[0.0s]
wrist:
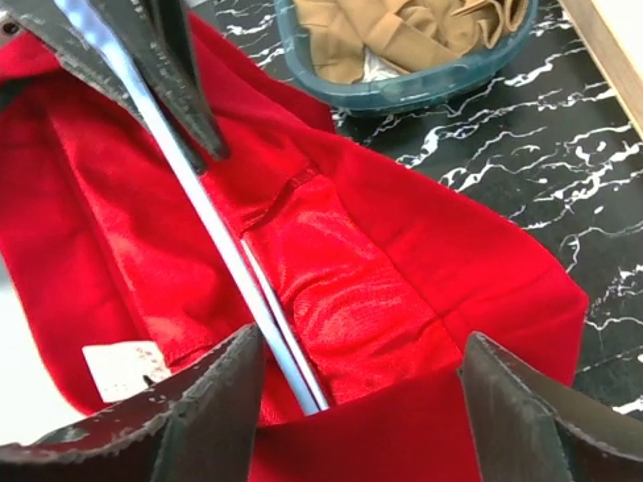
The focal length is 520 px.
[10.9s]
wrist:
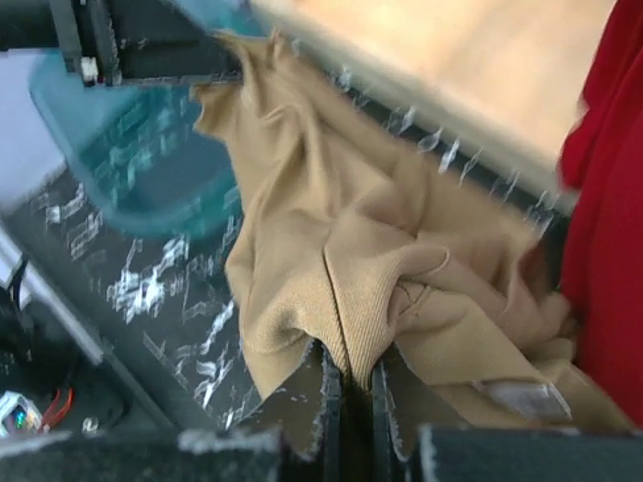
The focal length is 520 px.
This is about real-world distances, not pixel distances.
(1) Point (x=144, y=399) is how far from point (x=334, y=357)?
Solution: 45.0 cm
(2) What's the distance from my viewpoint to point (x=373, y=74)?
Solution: 57.4 cm
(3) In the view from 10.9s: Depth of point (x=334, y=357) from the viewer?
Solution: 11.2 cm
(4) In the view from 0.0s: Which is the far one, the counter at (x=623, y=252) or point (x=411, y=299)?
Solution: the counter at (x=623, y=252)
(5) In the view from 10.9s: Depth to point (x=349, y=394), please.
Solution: 10.8 cm
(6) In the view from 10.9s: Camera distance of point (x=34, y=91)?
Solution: 64.2 cm
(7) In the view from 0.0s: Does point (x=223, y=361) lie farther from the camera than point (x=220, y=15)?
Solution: no
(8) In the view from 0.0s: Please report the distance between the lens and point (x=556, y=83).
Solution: 53.3 cm
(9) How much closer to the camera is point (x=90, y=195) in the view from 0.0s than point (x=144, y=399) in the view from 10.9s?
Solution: 27.1 cm
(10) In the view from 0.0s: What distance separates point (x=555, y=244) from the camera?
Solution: 47.3 cm
